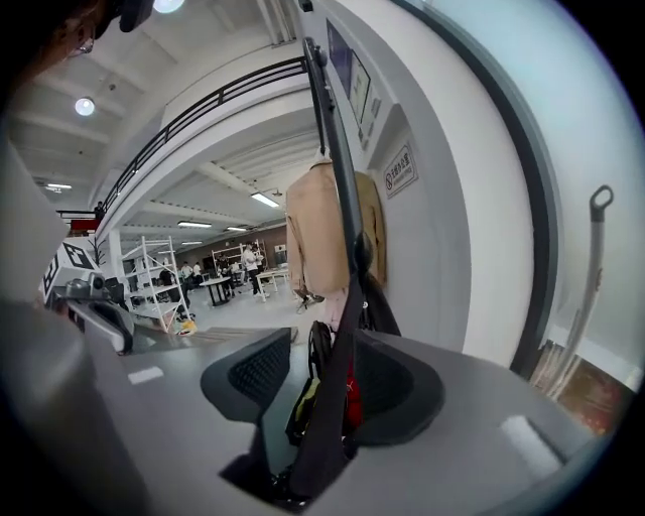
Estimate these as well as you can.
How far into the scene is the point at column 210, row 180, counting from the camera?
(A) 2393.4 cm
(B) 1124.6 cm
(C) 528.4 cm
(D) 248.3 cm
D
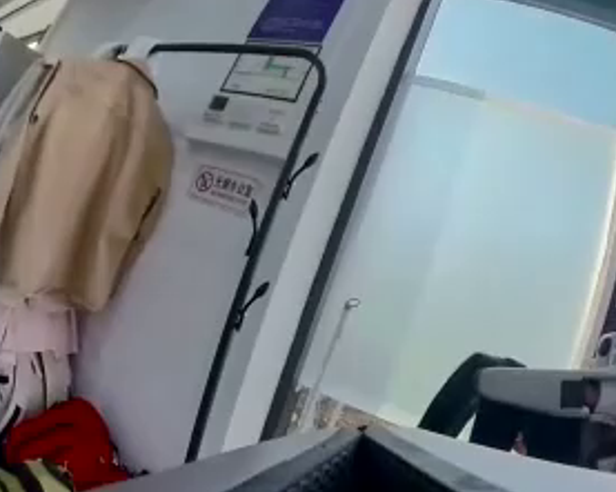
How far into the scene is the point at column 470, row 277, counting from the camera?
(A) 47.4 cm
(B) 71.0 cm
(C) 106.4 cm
C
